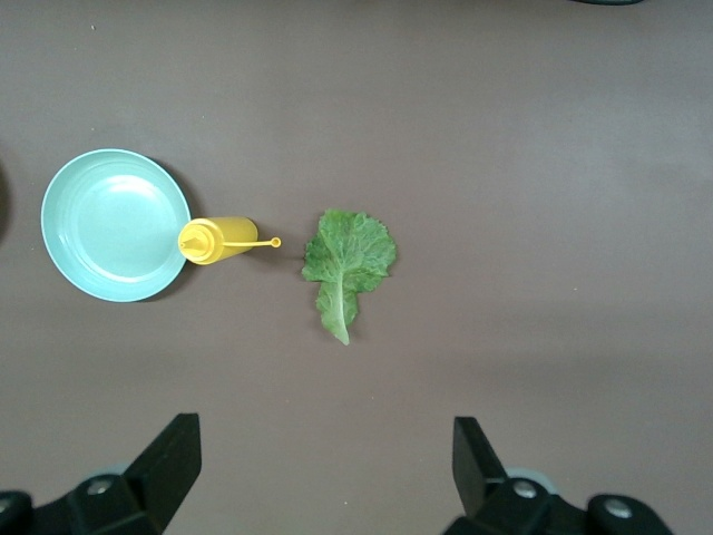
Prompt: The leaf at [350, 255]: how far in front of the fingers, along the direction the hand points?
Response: 40.8 cm

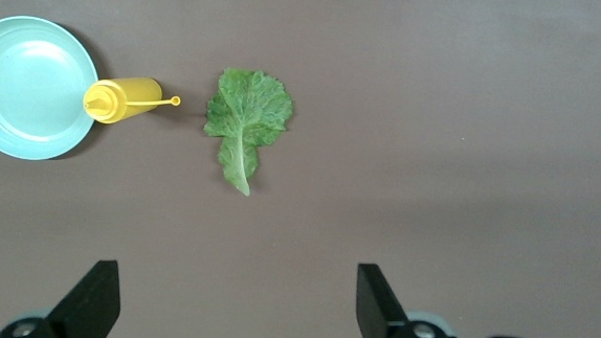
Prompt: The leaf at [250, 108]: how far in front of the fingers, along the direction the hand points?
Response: 40.8 cm

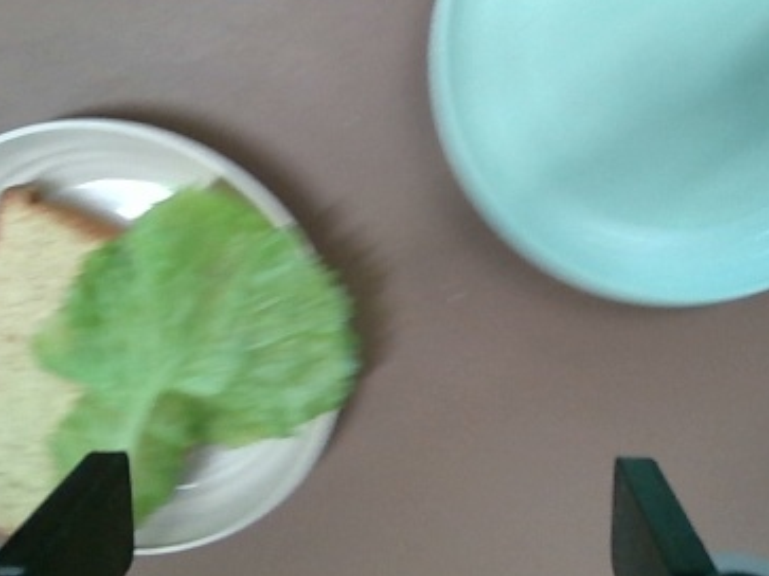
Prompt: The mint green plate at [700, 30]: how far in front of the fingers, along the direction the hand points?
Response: 17.6 cm

